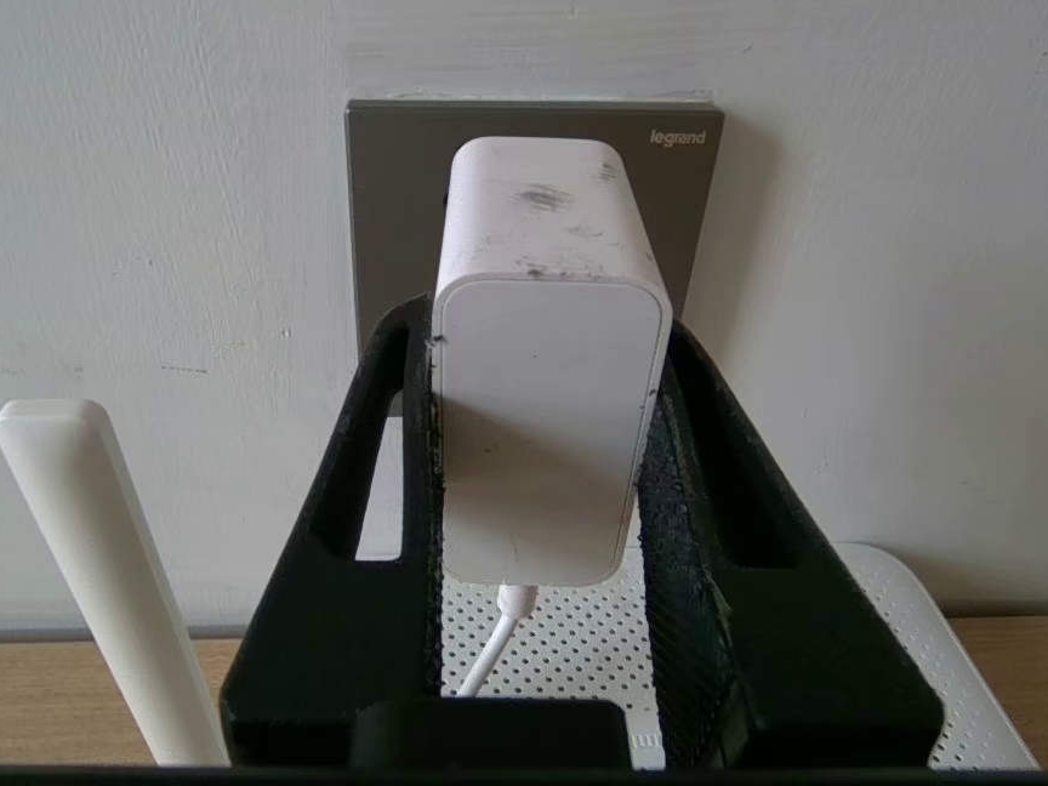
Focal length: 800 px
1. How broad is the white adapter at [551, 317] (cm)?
About 3 cm, judging by the image.
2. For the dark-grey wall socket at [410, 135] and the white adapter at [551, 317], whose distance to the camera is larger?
The dark-grey wall socket is deeper.
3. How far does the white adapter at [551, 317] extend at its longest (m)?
0.07 m or so.
